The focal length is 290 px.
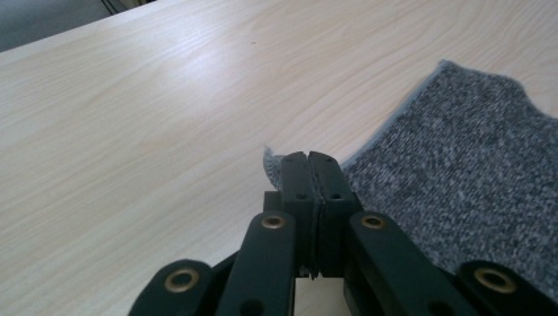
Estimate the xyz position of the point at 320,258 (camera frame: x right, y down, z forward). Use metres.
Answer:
(0.012, 0.029, 0.081)

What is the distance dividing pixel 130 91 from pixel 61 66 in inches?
3.02

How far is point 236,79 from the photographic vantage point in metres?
0.26

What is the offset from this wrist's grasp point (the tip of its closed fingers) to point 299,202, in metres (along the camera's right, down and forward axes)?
(-0.004, 0.005, -0.034)

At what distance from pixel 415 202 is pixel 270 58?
0.18m

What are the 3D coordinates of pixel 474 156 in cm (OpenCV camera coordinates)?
(15.7, -0.2, 22.8)

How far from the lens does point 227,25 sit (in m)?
0.31

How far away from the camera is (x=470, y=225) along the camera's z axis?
0.649 feet

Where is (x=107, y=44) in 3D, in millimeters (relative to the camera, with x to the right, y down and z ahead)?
(-171, -114, 282)

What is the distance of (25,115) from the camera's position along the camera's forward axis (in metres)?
0.23

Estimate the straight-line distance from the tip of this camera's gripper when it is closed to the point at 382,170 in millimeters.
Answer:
125

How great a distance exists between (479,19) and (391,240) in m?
0.40

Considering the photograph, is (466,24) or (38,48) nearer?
(38,48)

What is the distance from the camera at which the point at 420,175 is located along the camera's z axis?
21.7 cm

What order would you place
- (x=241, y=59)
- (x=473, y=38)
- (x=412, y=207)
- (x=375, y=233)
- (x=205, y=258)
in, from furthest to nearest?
1. (x=473, y=38)
2. (x=241, y=59)
3. (x=412, y=207)
4. (x=205, y=258)
5. (x=375, y=233)

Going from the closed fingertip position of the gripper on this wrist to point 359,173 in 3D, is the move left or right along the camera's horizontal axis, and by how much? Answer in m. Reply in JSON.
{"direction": "right", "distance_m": 0.051}

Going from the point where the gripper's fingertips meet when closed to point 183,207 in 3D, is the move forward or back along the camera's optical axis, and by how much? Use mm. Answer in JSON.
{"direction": "forward", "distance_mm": 81}

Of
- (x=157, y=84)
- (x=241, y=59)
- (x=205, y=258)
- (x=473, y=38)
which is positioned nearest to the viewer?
(x=205, y=258)

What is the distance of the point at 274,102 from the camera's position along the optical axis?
0.824 feet

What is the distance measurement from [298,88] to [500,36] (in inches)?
10.14

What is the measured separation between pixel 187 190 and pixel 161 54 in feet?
0.50

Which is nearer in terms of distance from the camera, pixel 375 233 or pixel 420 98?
pixel 375 233

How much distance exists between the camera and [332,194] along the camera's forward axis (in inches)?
3.22

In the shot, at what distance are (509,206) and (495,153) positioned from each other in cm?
4.6

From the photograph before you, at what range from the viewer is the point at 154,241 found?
18.1cm

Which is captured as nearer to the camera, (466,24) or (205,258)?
(205,258)

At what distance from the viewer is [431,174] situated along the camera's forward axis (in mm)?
218
